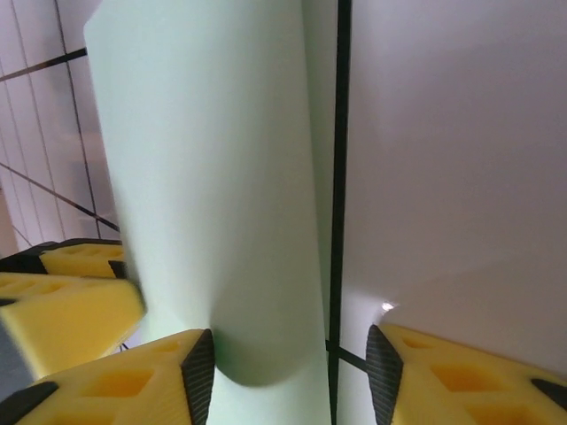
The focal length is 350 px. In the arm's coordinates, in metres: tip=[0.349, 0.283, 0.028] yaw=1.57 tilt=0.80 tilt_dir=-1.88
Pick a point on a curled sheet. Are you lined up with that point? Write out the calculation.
Curled sheet: at (199, 80)
Spot straight below the gripper: (295, 342)
Gap right in the picture ≈ -0.020 m
Gap up in the picture ≈ 0.068 m
Picture right, in the arm's axes = (cos(yaw), sin(yaw)) = (cos(1.57), sin(1.57)) = (0.001, 1.000)
Picture up, in the arm's axes = (-sin(yaw), cos(yaw)) = (-1.000, 0.001)
Move = gap right × picture right + gap up × picture up = -0.020 × (0.001, 1.000) + 0.068 × (-1.000, 0.001) = (-0.068, -0.020) m
Target = tip + move = (0.349, 0.283) + (-0.068, -0.020) = (0.281, 0.263) m
Length of the move = √((-0.068)² + (-0.020)²) = 0.071 m
Lined up (within 0.02 m)? 0.071 ≥ 0.02, so no
